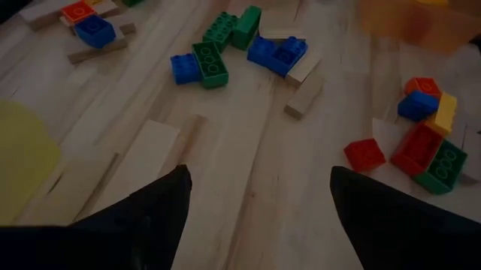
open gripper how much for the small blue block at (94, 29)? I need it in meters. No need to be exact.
about 0.04 m
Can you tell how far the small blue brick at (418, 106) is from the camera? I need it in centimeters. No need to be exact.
about 31 cm
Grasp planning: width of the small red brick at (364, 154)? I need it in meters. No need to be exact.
about 0.04 m
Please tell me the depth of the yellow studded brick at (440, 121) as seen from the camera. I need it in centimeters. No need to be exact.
about 30 cm
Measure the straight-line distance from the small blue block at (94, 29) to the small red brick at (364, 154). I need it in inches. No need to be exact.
about 14 in
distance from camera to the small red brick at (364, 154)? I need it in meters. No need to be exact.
about 0.28 m
